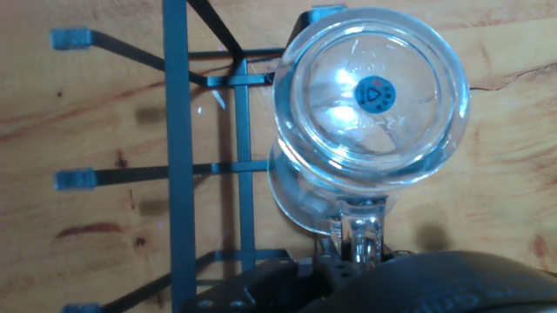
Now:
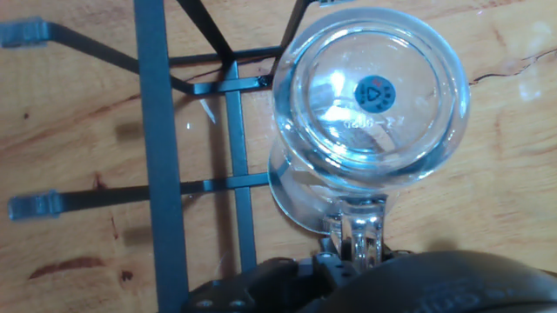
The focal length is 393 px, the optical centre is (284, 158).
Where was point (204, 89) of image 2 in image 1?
[216, 82]
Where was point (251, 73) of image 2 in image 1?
[260, 70]
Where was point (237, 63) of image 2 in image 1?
[246, 60]
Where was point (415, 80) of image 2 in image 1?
moved
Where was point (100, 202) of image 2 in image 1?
[126, 179]
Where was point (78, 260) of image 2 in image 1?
[99, 224]
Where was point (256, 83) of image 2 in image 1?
[262, 80]
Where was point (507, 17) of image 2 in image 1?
[496, 36]
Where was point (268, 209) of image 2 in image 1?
[266, 193]
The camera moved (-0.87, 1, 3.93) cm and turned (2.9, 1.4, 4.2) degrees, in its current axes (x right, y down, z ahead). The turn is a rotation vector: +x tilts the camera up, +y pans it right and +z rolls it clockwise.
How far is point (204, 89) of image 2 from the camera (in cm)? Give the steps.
Same point in image 1: (216, 82)
Lens distortion: small
With the camera's turn undone = (216, 82) rotated by (-2.9, -1.4, -4.2) degrees = (202, 108)
Parallax in y = 108 − 89 = 19 px
Pixels from centre = 108 − 158 = -50 px
Depth = (focal length × move down − pixels from centre × move ahead) ÷ parallax = (393 × 1 − (-50) × 3.93) ÷ 19 = (393 − (-196.5)) ÷ 19 = 589.5 ÷ 19 = 31.0 cm
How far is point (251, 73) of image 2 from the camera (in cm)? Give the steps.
Same point in image 1: (260, 70)
Lens distortion: small
With the camera's turn undone = (260, 70) rotated by (-2.9, -1.4, -4.2) degrees = (245, 93)
Parallax in y = 93 − 73 = 20 px
Pixels from centre = 93 − 158 = -65 px
Depth = (focal length × move down − pixels from centre × move ahead) ÷ parallax = (393 × 1 − (-65) × 3.93) ÷ 20 = (393 − (-255.45)) ÷ 20 = 648.45 ÷ 20 = 32.4 cm
